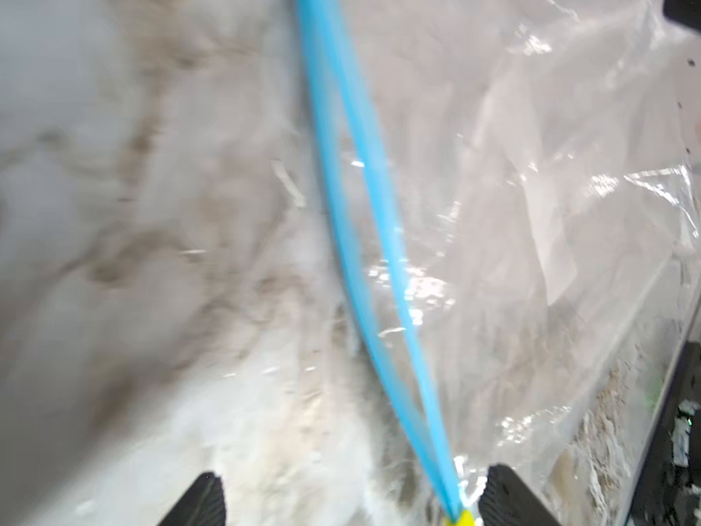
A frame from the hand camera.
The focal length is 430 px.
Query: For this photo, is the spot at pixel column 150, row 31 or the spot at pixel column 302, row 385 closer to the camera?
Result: The nearer one is the spot at pixel column 150, row 31.
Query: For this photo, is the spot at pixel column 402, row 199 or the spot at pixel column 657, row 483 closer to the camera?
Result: The nearer one is the spot at pixel column 402, row 199.
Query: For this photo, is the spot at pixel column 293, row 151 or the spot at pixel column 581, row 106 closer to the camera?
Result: The nearer one is the spot at pixel column 293, row 151.
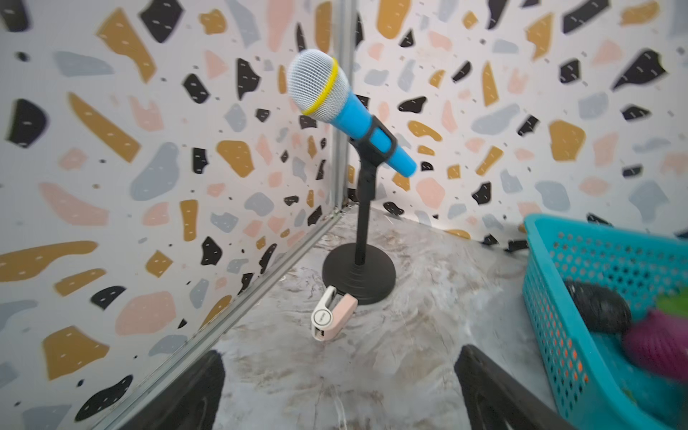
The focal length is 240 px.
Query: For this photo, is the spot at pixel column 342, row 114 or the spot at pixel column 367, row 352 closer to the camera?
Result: The nearer one is the spot at pixel column 342, row 114.
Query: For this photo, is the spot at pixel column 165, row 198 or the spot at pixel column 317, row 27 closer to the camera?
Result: The nearer one is the spot at pixel column 165, row 198.
